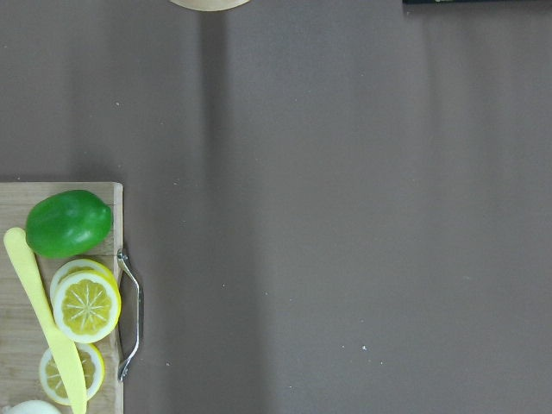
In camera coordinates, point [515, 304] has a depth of 34 cm.
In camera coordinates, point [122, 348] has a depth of 36 cm.
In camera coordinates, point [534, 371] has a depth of 34 cm.
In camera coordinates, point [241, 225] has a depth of 36 cm.
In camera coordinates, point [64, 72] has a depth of 37 cm.
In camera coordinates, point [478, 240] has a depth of 35 cm.
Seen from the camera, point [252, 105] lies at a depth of 36 cm.
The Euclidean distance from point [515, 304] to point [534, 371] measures 6 cm.
